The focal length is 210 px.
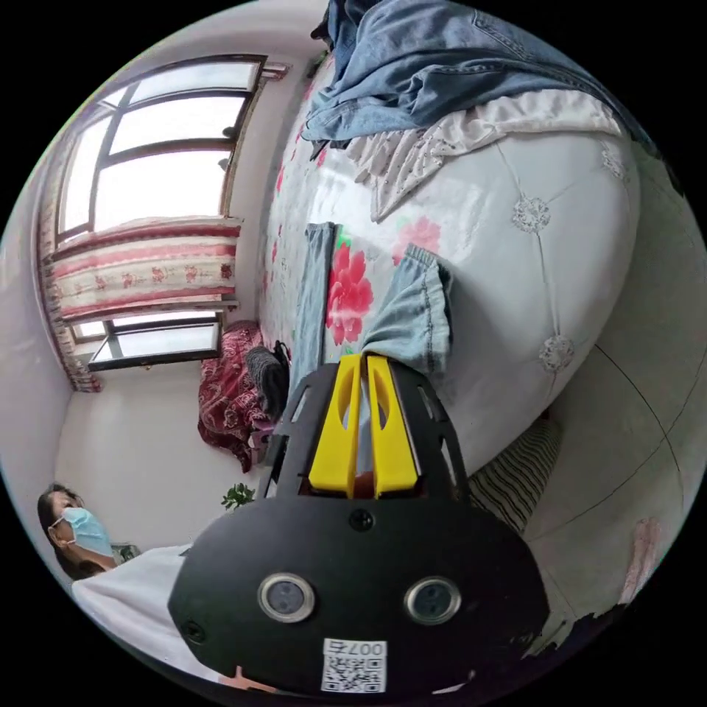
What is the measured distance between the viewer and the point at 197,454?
4.549ft

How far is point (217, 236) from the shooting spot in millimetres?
1365

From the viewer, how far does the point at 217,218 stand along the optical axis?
126.7cm

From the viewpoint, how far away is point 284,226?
917 mm

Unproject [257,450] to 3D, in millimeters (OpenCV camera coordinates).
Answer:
(-799, 731, 1483)

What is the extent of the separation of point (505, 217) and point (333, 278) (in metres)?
0.374

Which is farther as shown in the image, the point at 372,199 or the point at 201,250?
the point at 201,250

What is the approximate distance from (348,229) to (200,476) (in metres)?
1.965

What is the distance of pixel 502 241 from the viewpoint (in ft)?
0.470

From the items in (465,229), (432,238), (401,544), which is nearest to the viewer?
(401,544)

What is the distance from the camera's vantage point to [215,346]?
1.734 metres

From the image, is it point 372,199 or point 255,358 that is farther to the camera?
point 255,358

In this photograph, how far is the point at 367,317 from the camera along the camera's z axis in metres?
0.353

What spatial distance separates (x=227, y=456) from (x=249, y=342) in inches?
42.08

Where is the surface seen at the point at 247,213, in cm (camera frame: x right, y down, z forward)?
(-94.8, -128.6, 139.4)

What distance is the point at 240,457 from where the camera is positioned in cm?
148.1

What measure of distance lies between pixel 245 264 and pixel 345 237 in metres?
1.775

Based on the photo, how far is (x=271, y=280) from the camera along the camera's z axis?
1262 mm

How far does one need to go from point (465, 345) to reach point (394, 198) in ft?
0.767

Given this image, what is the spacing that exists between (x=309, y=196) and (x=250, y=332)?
65.44 inches

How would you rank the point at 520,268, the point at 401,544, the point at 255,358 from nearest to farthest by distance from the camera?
the point at 401,544 < the point at 520,268 < the point at 255,358

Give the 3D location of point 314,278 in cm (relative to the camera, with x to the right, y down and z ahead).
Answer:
(-11.1, -22.0, 52.2)

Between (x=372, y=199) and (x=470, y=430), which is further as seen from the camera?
(x=372, y=199)
